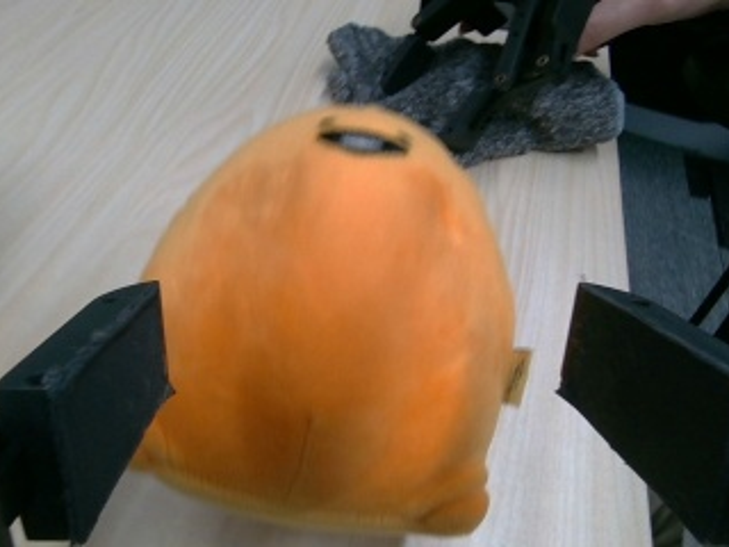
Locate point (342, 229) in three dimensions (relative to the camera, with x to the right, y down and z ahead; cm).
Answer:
(-0.6, -1.2, 12.9)

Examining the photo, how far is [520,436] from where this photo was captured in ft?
0.681

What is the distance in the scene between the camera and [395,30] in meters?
0.407

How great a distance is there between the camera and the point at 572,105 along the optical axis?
30.5cm

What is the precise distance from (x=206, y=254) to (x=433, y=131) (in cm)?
20.0

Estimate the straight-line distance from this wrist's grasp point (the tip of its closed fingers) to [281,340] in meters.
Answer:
0.027

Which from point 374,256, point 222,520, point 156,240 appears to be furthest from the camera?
point 156,240

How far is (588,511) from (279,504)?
0.123 meters

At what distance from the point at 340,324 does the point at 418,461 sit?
4.2cm

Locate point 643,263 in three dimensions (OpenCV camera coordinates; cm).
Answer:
(62.9, -2.3, 117.6)

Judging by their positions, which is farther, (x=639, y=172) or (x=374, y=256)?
(x=639, y=172)

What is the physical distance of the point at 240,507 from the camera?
0.140 m

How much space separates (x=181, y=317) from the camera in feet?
0.410

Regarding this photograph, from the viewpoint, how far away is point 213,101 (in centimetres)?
33.0

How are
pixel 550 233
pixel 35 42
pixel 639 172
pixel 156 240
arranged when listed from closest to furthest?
1. pixel 156 240
2. pixel 550 233
3. pixel 35 42
4. pixel 639 172

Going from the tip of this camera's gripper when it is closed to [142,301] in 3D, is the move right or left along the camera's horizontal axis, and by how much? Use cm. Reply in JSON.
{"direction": "left", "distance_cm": 3.8}

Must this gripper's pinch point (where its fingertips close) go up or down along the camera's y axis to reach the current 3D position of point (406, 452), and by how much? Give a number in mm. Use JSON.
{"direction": "down", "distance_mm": 39}

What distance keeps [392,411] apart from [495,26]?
281mm

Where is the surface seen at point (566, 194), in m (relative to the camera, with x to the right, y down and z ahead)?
(0.117, -0.046, 0.300)

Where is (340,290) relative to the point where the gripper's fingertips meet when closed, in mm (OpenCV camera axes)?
(-6, -3, 13)

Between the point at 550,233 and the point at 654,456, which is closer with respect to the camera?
the point at 654,456

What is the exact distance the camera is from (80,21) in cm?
38.3

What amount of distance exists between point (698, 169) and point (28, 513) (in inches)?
64.68

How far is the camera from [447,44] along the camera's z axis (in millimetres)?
325

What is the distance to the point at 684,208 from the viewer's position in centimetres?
129.6

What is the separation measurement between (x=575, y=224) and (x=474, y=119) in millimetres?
81
